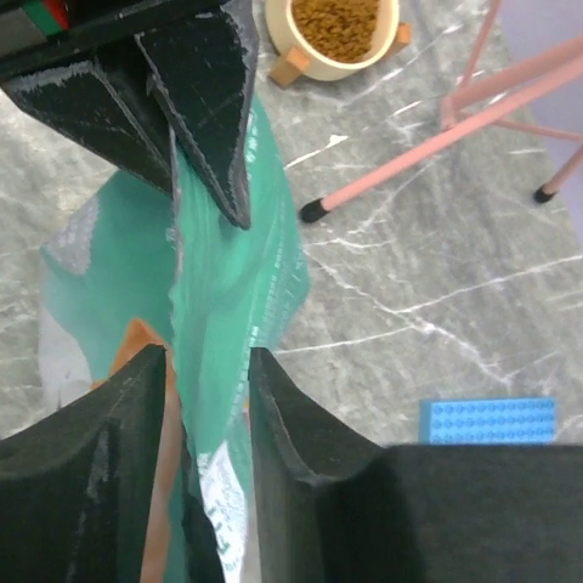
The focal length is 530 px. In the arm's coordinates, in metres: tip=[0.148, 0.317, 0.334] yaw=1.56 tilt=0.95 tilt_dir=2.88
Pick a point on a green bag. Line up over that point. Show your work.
Green bag: at (241, 286)
Going straight down, the gripper lands at: (94, 322)
Offset right in the picture ≈ 0.021 m
Offset up in the picture ≈ 0.020 m
Picture right, in the arm's axes = (cos(yaw), sin(yaw)) = (cos(1.56), sin(1.56)) = (0.011, 1.000)
Picture up, in the arm's axes = (-sin(yaw), cos(yaw)) = (-1.000, 0.011)
Move = offset right * picture right + offset up * picture up = 0.021 * (0.011, 1.000) + 0.020 * (-1.000, 0.011) = (-0.020, 0.021) m
Target = tip + move = (0.148, 0.317) + (-0.020, 0.021) = (0.128, 0.338) m
Distance to move = sqrt((-0.020)^2 + 0.021^2) = 0.029 m
Already lined up (within 0.02 m)? 0.029 >= 0.02, so no
